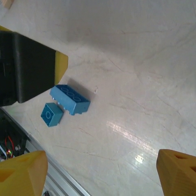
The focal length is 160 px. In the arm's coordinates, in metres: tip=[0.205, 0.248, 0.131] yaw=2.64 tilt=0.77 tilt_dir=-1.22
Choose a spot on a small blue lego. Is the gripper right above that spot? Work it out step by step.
Small blue lego: pixel (52, 114)
Spot straight below the gripper: (161, 128)
Gap right in the image: about -0.183 m
Gap up in the image: about 0.010 m
Image right, in the arm's axes = (cos(yaw), sin(yaw)) = (cos(2.64), sin(2.64)) = (-0.877, 0.481)
Image up, in the arm's axes = (-sin(yaw), cos(yaw)) = (-0.481, -0.877)
Move = gap right * image right + gap up * image up = -0.183 * (-0.877, 0.481) + 0.010 * (-0.481, -0.877) = (0.156, -0.097) m
Target = tip + move = (0.205, 0.248) + (0.156, -0.097) = (0.361, 0.151) m
Length of the move = sqrt(0.156^2 + (-0.097)^2) = 0.184 m
Lined up (within 0.02 m)? 0.184 >= 0.02, so no
